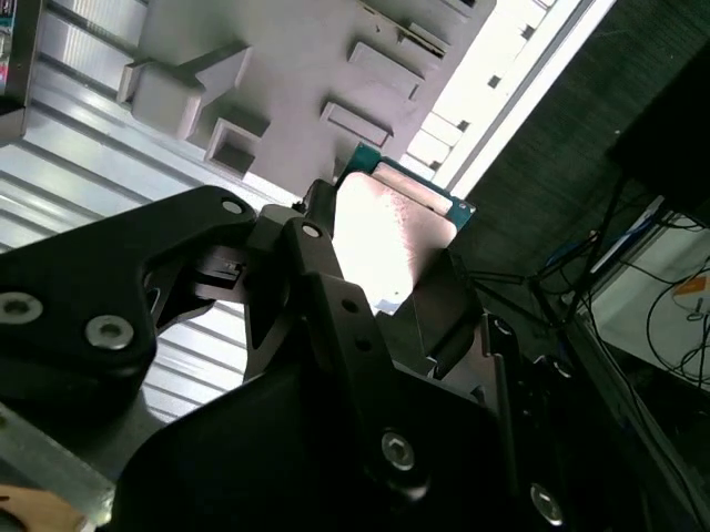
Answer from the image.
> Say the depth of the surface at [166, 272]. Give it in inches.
About 3.5 inches.
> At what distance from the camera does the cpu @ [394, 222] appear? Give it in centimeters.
About 14.8 centimeters.
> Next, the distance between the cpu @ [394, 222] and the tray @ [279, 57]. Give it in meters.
About 0.238 meters.
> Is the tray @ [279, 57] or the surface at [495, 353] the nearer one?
The surface at [495, 353].
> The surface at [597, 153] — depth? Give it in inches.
About 47.2 inches.
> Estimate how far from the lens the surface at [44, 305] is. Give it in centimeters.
About 6.3 centimeters.
